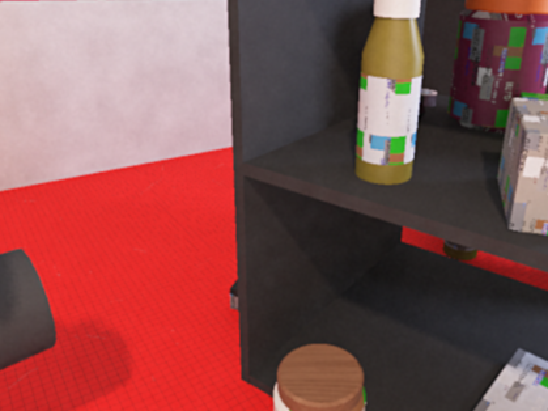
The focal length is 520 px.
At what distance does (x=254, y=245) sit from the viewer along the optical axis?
1.484 feet

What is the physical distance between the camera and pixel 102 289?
2.142 ft

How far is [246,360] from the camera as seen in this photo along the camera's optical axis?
0.498m

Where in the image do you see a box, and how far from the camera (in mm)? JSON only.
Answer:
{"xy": [546, 168], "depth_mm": 284}

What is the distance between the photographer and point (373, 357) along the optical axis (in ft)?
1.703

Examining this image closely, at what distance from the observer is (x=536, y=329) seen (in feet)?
1.806

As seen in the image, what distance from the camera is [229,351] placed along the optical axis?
0.550 m

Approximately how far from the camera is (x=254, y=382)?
0.503 m

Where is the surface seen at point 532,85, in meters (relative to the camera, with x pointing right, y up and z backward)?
(0.239, 0.111, -0.456)

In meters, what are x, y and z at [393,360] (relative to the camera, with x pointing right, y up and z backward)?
(0.119, -0.152, -0.515)

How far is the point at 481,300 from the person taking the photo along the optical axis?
598 mm

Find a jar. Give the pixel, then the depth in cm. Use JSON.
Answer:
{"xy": [500, 55], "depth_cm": 44.6}
